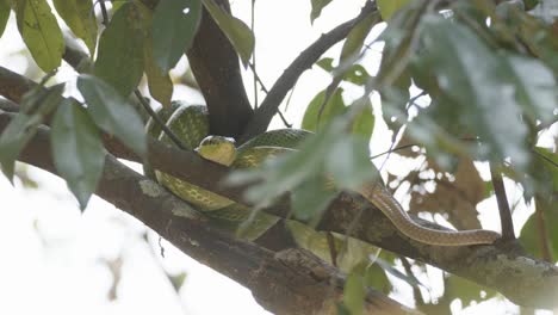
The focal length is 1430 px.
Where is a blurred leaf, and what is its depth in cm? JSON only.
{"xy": [475, 87], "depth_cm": 112.7}
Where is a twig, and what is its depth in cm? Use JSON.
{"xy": [502, 204], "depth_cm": 166.8}
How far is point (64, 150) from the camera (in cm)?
124.9
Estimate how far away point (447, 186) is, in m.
2.237
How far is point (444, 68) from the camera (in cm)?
114.8
